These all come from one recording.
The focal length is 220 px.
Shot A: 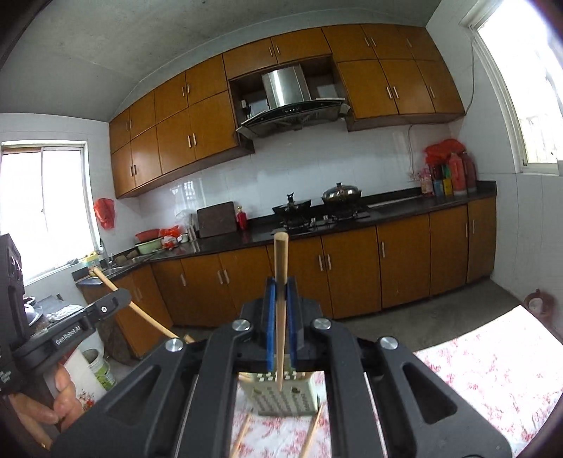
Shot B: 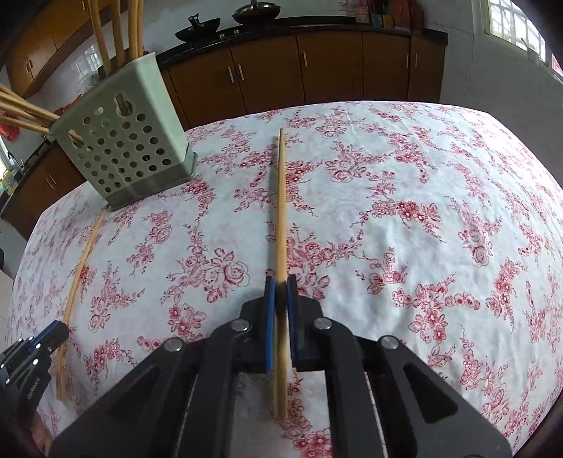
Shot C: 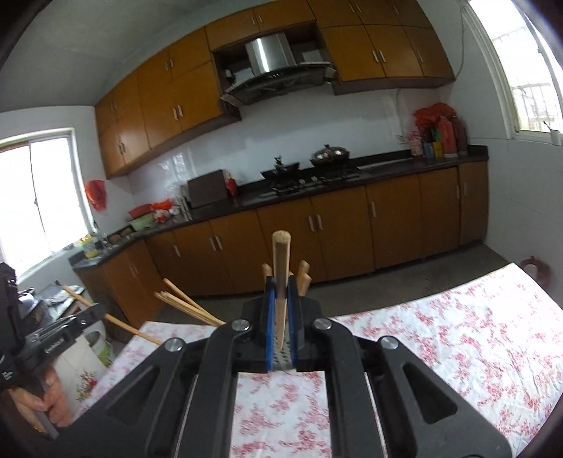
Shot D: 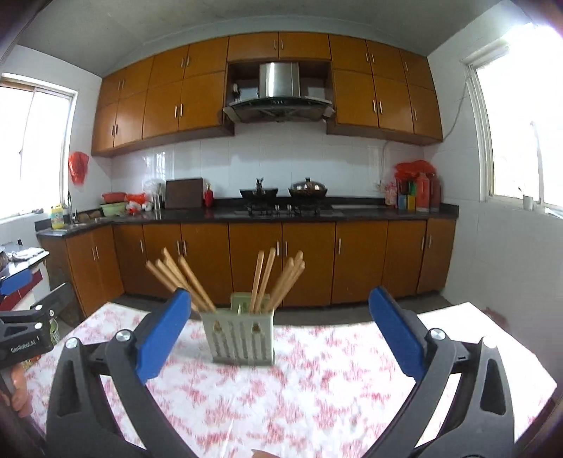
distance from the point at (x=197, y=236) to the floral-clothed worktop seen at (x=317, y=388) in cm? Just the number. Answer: 142
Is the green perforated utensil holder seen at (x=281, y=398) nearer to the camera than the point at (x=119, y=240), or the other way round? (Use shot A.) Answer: green perforated utensil holder seen at (x=281, y=398)
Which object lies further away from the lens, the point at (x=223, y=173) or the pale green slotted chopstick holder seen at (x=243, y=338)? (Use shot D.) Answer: point at (x=223, y=173)
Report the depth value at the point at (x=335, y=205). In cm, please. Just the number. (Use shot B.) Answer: 17
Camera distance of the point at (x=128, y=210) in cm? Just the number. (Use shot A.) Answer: 217
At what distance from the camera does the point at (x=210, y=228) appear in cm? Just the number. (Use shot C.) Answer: 161
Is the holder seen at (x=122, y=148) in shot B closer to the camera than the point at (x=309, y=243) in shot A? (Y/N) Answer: Y
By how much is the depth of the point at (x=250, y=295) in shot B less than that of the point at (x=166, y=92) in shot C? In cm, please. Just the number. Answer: 132
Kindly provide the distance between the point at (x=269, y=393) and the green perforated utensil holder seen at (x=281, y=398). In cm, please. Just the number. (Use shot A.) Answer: 3
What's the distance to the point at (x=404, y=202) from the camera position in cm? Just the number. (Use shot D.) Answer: 185
